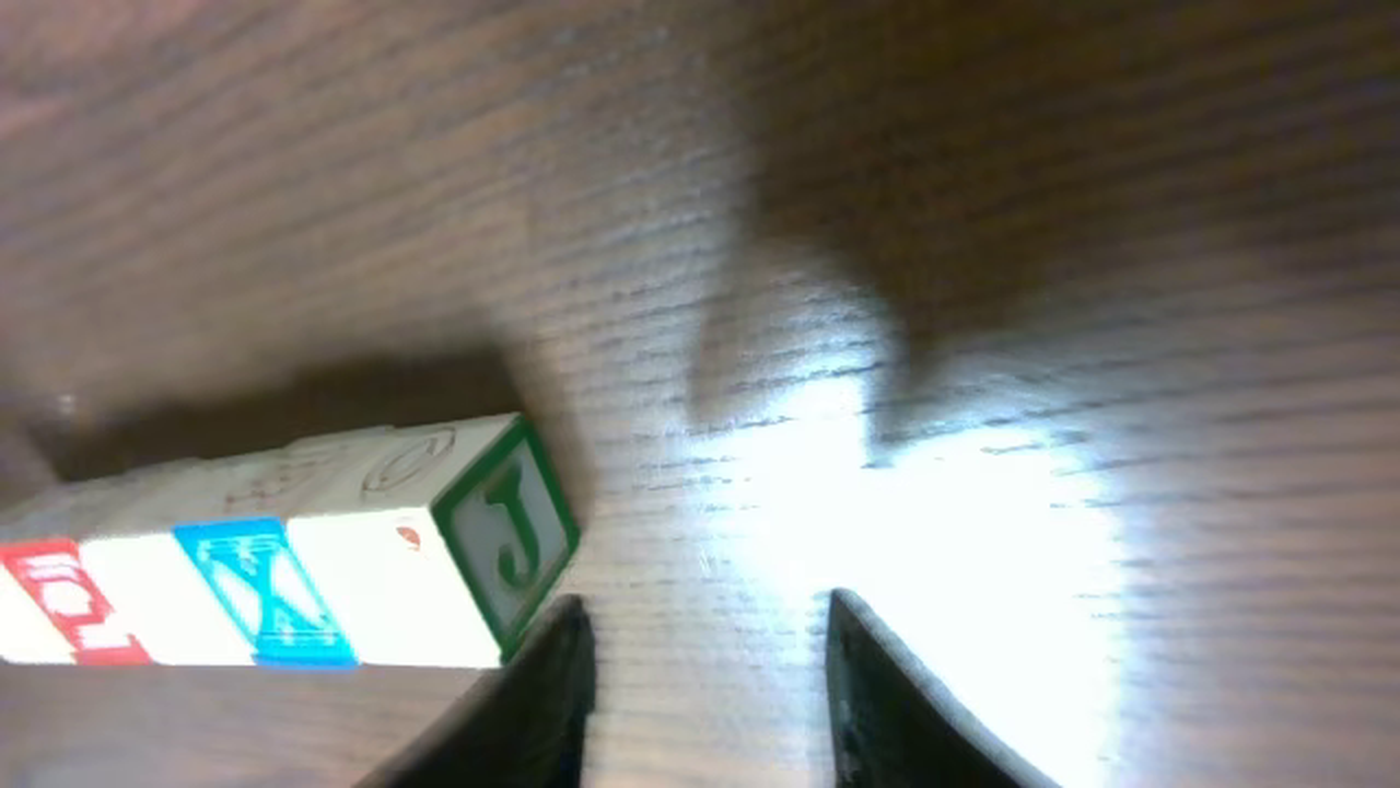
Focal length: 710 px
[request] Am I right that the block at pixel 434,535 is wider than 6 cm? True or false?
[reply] False
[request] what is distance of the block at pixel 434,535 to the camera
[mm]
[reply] Looks like 102 mm.
